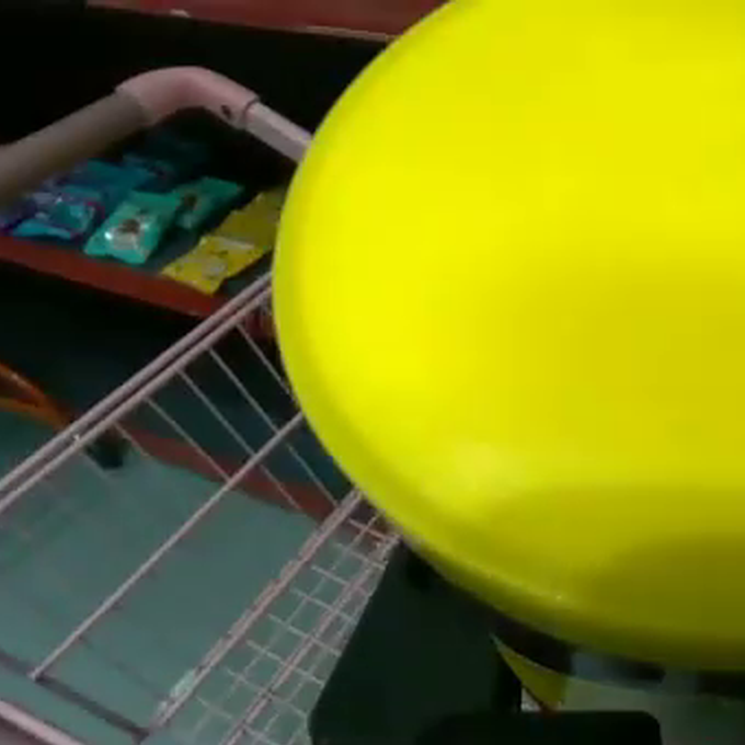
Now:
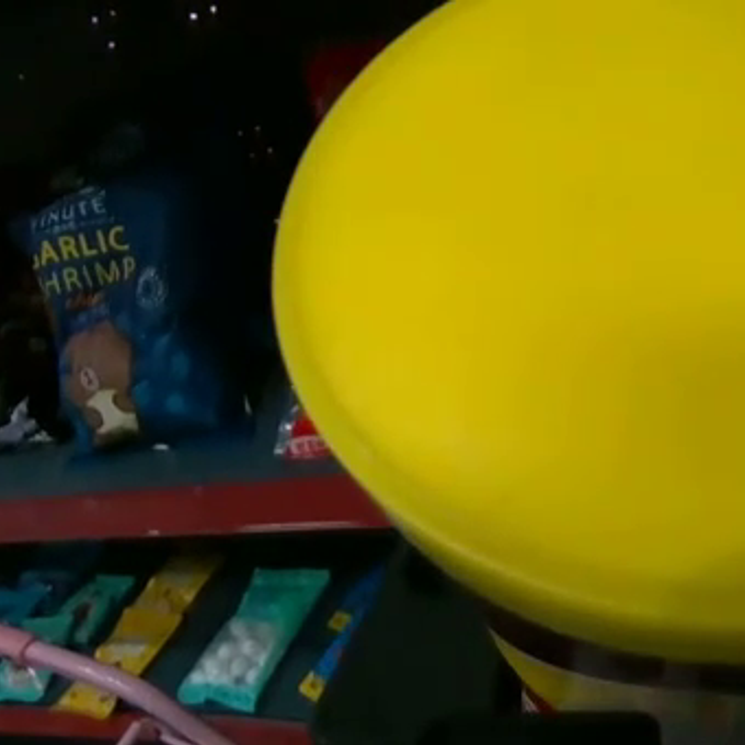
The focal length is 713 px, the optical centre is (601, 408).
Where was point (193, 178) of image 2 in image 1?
out of view
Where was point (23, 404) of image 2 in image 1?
out of view
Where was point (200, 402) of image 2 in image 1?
out of view
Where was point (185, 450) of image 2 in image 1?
out of view
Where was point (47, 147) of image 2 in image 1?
out of view
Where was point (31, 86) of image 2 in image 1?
out of view
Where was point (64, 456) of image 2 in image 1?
out of view
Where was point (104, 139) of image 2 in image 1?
out of view
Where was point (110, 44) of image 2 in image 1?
out of view
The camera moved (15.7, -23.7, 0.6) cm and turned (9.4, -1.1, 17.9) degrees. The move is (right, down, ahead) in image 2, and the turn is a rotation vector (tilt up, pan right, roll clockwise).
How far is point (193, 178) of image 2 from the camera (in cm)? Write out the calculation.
Match in image 1: out of view, so can't triangulate
Depth by eye ≈ 62.5 cm
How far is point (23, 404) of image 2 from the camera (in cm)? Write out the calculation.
Match in image 1: out of view, so can't triangulate
Depth by eye ≈ 67.5 cm
